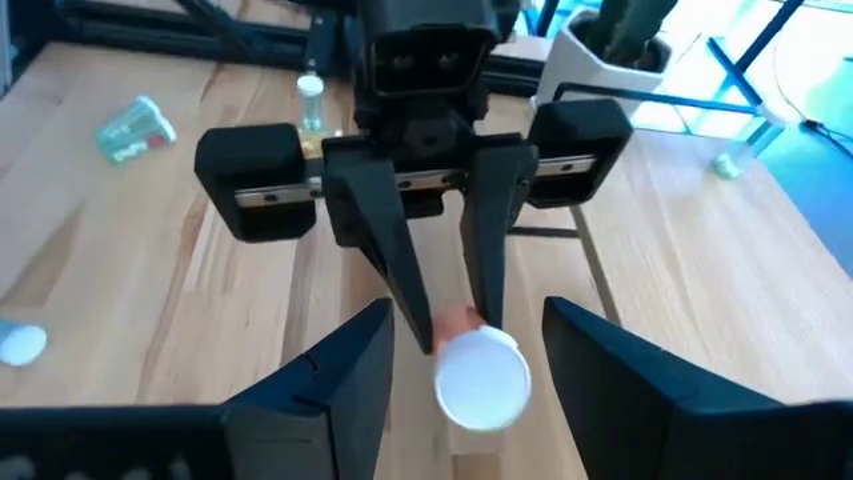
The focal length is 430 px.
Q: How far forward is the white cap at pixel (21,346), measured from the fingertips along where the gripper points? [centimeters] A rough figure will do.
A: 16
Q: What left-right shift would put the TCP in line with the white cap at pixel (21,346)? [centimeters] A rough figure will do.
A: left: 30
